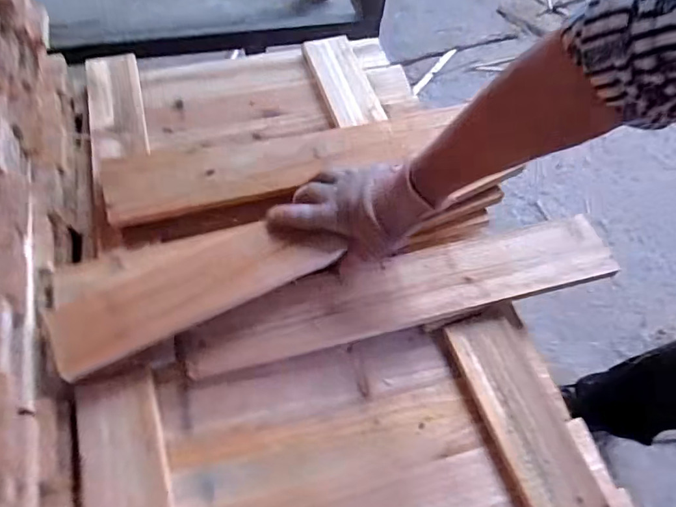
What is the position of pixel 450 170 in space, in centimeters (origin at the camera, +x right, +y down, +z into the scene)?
(9.9, -7.3, 42.8)

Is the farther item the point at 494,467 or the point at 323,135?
the point at 323,135

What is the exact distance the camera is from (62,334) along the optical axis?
1.549 ft

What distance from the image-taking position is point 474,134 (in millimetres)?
405

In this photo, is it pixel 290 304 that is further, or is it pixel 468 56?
pixel 468 56

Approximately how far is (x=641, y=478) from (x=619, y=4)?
897 millimetres

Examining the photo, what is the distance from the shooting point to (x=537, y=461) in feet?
1.584

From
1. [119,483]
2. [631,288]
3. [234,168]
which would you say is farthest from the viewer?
[631,288]

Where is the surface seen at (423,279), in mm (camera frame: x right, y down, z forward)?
(99, 30, 561)

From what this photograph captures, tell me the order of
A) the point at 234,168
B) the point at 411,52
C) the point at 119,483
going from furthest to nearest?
the point at 411,52
the point at 234,168
the point at 119,483

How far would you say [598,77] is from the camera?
0.997 ft

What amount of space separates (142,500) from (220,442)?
0.275 ft

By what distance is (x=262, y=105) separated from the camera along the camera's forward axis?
2.466 feet

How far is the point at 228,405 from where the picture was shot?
51.2cm

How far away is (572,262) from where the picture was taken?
1.884 feet

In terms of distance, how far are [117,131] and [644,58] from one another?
63.3 centimetres

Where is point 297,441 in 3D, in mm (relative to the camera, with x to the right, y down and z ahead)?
(-42, 193, 498)

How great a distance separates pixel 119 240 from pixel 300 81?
1.261ft

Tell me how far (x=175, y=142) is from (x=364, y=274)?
350 mm

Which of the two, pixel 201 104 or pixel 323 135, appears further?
pixel 201 104

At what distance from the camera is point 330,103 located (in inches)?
29.61

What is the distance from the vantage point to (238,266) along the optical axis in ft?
1.683

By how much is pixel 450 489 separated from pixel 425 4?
167.4cm
